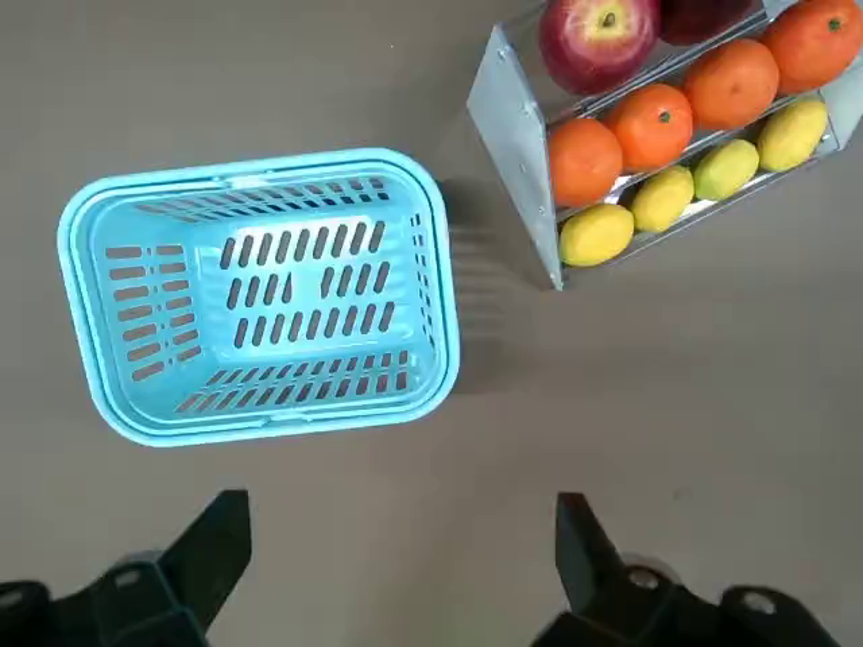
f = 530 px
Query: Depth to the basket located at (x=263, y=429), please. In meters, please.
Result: The depth is 0.456 m.
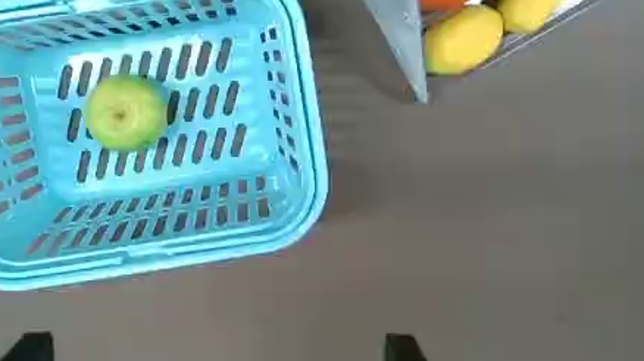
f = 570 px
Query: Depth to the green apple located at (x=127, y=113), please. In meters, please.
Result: The depth is 0.561 m.
